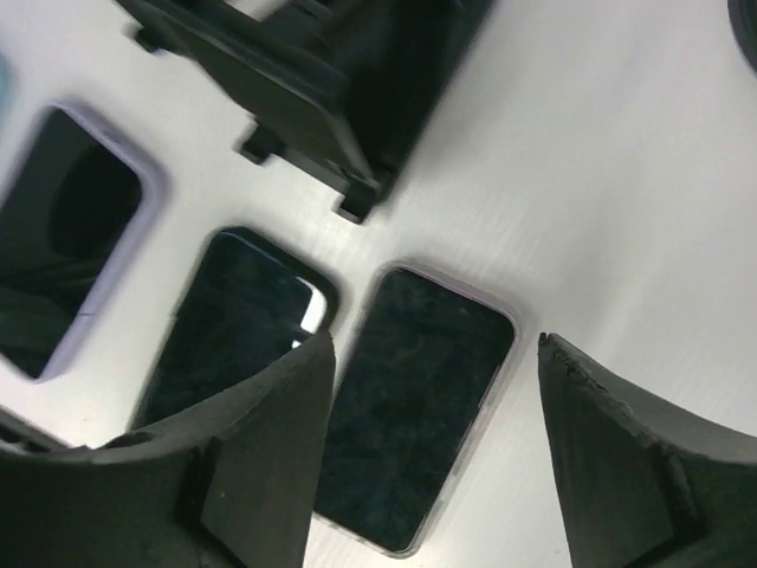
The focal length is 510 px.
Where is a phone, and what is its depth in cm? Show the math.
Pixel: (83, 204)
Edges: (0, 208), (117, 277)
Apparent span = √((117 − 0)² + (277 − 208)²) = 136 px
Real span ≈ 7.4 cm
Depth = focal length × real span / apparent span = 510 × 7.4 / 136 = 27.8 cm
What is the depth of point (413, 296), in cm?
24.4
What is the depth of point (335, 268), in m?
0.253
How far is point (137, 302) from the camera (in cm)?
27.8
